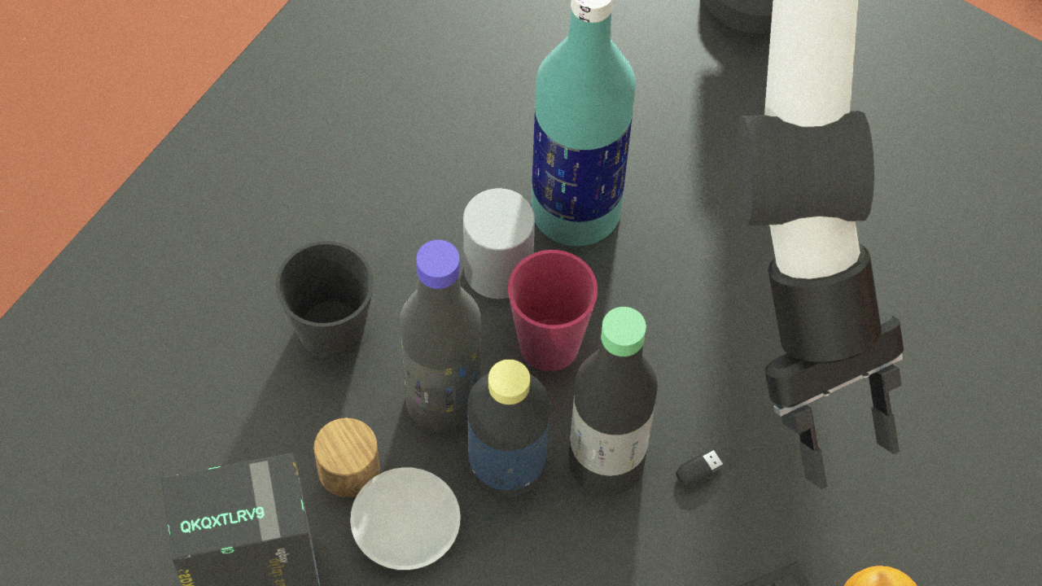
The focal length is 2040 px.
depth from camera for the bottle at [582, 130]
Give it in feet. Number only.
5.1
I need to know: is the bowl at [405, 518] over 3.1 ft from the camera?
yep
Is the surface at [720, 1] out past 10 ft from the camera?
nope
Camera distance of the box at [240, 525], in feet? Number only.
4.6
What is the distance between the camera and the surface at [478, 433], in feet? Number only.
5.0
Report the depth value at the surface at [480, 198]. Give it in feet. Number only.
5.3
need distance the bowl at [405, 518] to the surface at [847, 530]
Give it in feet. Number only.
1.1
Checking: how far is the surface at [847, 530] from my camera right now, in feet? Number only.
5.2
